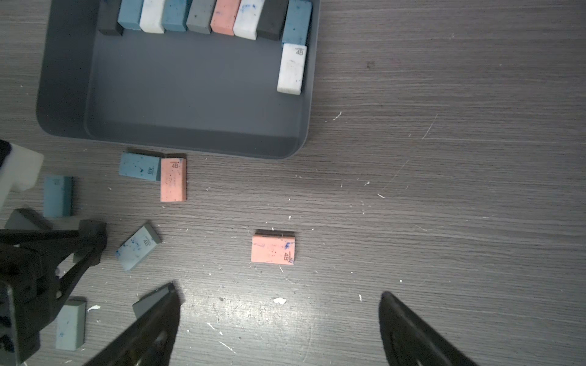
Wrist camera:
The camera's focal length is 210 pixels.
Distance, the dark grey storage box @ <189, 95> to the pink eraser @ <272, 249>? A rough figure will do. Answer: 7in
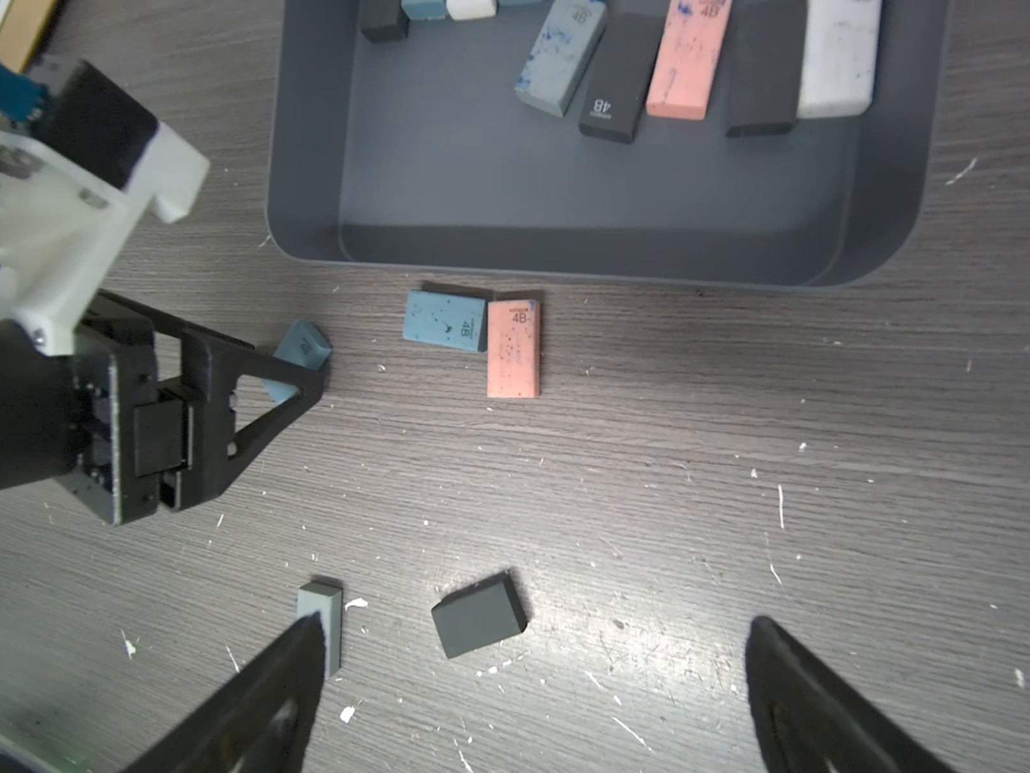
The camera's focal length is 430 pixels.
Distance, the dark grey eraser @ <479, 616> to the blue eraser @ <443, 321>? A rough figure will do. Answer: 5in
